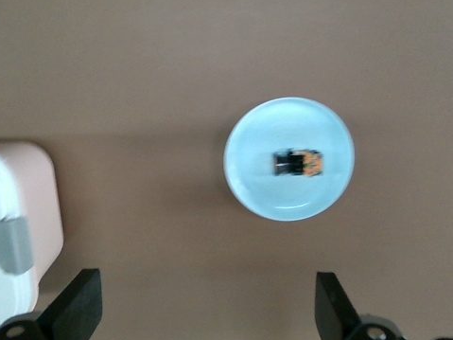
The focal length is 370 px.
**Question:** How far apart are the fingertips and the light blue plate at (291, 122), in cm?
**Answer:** 39cm

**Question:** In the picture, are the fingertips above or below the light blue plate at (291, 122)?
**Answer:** below

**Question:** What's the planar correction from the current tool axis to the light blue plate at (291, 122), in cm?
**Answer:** right 10cm, up 5cm

